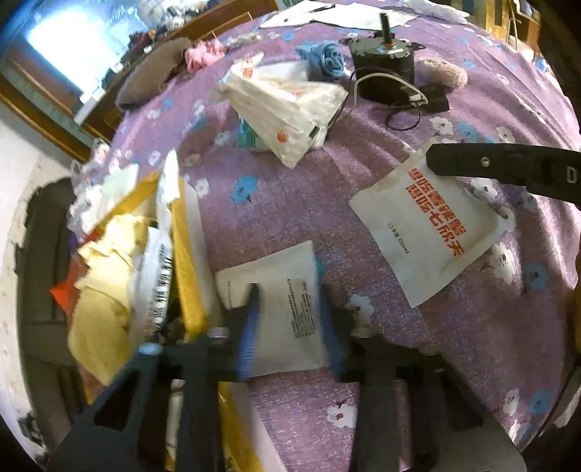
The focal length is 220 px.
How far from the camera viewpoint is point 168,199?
0.122 metres

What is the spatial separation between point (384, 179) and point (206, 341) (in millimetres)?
137

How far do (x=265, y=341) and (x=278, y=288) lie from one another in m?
0.035

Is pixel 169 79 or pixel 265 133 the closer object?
pixel 265 133

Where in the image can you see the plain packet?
[287,305]

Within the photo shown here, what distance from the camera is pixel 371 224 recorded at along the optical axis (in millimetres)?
131

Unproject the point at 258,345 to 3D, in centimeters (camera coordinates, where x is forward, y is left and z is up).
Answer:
(12.7, 2.0, -6.8)

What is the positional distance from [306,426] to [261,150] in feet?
0.687

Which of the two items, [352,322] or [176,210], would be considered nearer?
[352,322]

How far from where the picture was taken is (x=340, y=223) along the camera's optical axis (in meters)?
0.139

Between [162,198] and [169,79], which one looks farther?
[169,79]

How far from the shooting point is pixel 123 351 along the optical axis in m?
0.098

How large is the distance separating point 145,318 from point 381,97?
23.6 centimetres

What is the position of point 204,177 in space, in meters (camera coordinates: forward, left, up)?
(0.201, 0.083, 0.057)

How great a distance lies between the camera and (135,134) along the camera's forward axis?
1.043ft

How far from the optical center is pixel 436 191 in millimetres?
118

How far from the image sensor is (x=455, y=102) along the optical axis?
14.0 cm

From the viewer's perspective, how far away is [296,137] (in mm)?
147

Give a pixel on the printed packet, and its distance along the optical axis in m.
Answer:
[429,220], 0.117 m
